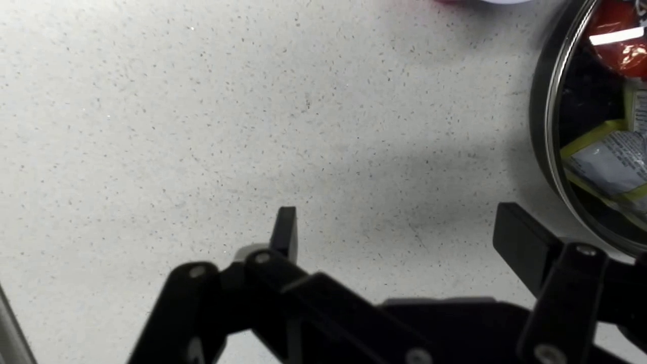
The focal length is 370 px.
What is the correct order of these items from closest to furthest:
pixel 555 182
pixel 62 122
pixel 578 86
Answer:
pixel 555 182 < pixel 578 86 < pixel 62 122

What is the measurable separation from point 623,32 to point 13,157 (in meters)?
0.518

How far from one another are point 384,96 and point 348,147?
5.6 cm

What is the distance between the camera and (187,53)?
0.319m

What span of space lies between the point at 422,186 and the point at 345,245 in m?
0.096

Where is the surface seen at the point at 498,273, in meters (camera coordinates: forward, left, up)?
(0.381, -0.177, -0.099)

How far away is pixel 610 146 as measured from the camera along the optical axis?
297 mm

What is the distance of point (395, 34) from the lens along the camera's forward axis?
1.024ft

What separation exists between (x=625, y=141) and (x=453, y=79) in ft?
0.464

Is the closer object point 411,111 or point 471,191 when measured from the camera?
point 411,111

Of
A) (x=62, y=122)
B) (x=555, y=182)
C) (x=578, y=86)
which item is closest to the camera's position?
(x=555, y=182)

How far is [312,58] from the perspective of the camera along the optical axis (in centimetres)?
31.9

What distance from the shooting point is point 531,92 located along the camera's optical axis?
0.304 meters

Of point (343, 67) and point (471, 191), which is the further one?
point (471, 191)

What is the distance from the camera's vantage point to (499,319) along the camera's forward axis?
8.6 centimetres

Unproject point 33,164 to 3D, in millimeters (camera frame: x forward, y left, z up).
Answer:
(351, 279, 13)

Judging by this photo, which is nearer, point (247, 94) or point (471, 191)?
point (247, 94)

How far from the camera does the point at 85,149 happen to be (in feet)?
1.135

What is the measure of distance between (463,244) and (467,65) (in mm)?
173

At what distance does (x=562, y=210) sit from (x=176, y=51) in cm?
38.9

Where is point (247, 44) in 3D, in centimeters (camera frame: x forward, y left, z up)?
(31.6, 6.8, 11.4)

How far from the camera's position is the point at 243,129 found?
1.109 ft

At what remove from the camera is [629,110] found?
0.299 m
